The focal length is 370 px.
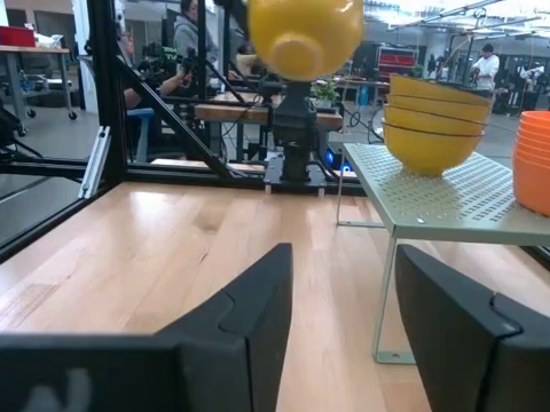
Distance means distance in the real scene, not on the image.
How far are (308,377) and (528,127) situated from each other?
31.1cm

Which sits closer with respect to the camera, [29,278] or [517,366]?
[517,366]

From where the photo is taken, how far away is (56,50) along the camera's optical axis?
134.59 inches

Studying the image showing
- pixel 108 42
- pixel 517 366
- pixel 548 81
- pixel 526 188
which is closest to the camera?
pixel 517 366

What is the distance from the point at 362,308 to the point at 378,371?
0.092 meters

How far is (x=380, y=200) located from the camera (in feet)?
1.105

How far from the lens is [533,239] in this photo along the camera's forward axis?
0.284 metres

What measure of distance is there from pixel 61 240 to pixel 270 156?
51.1cm

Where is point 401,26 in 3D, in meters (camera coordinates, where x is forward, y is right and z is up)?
(3.669, 1.305, 1.841)

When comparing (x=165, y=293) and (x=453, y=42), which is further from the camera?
(x=453, y=42)

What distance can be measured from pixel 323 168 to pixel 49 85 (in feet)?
12.415

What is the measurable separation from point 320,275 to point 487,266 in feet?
0.842

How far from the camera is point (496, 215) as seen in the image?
1.043ft

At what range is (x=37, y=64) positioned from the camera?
3.540m

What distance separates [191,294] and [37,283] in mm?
175

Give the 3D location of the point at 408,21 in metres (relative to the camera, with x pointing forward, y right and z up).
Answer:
(3.705, 1.392, 1.923)

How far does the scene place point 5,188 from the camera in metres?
0.784

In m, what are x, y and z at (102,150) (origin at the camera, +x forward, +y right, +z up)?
(0.719, -0.320, 0.104)

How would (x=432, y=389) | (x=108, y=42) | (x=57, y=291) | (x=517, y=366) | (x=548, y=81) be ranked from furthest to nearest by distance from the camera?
1. (x=548, y=81)
2. (x=108, y=42)
3. (x=57, y=291)
4. (x=432, y=389)
5. (x=517, y=366)

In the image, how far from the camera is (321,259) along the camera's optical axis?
0.513m

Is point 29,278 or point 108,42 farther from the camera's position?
point 108,42

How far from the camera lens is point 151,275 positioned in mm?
462

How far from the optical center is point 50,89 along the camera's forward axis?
3.682 meters
